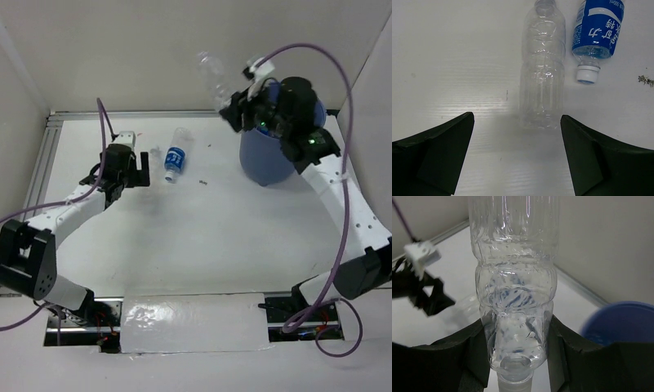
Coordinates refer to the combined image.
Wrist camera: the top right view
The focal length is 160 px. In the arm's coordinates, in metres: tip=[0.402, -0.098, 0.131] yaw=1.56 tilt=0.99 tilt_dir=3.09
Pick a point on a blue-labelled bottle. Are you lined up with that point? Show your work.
Blue-labelled bottle: at (596, 28)
Spot straight below the gripper: (515, 116)
Gap right in the image ≈ 0.105 m
Gap up in the image ≈ 0.117 m
Image right, in the arm's axes = (cos(yaw), sin(yaw)) = (cos(1.56), sin(1.56)) = (0.011, 1.000)
Image up, in the arm's axes = (-sin(yaw), cos(yaw)) = (-1.000, 0.011)
Move = gap right × image right + gap up × image up = 0.105 × (0.011, 1.000) + 0.117 × (-1.000, 0.011) = (-0.116, 0.106) m
Target = tip + move = (0.402, -0.098) + (-0.116, 0.106) = (0.286, 0.008) m
Distance to move = √((-0.116)² + 0.106²) = 0.157 m
Lined up (within 0.02 m)? 0.157 ≥ 0.02, so no
